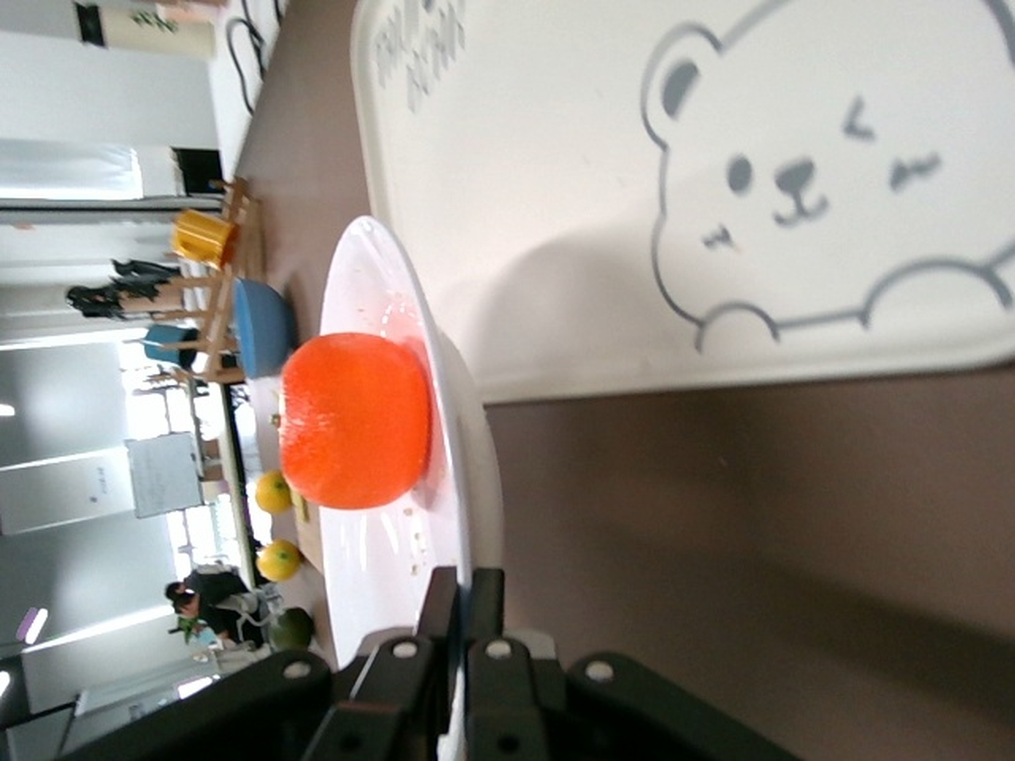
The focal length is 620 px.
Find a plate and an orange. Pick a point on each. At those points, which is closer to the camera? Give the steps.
Plate: pixel (383, 554), depth ≈ 28.7 cm
Orange: pixel (354, 435), depth ≈ 21.5 cm
Compare the depths: 21.5 < 28.7
Closer: orange
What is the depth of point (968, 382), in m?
0.136
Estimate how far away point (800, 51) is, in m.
0.158
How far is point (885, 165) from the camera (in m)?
0.143
